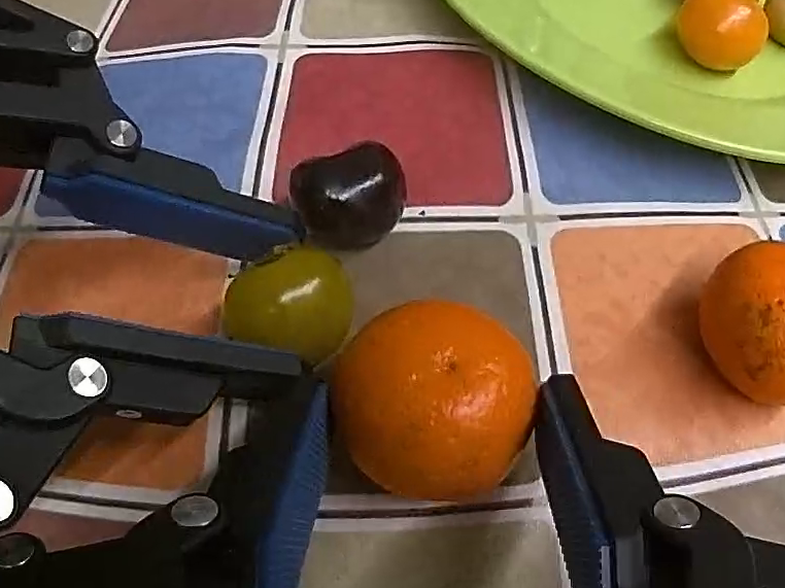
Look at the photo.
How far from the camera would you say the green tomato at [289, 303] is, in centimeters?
around 13 cm
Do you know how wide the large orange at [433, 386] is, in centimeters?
around 4 cm
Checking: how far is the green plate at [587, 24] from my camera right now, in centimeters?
around 23 cm
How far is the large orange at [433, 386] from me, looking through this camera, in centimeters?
around 11 cm
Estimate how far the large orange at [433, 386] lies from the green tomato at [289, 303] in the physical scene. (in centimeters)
around 4 cm
